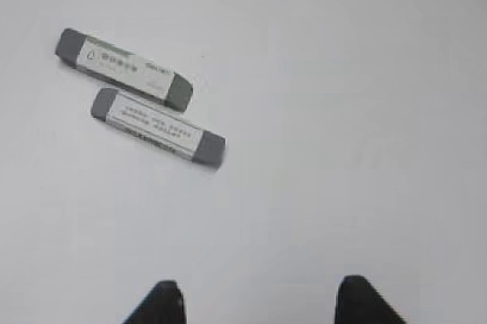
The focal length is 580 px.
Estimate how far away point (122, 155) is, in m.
0.28
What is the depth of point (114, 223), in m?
0.27
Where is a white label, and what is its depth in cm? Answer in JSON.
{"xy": [126, 68], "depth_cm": 27.6}
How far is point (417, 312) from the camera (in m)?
0.30
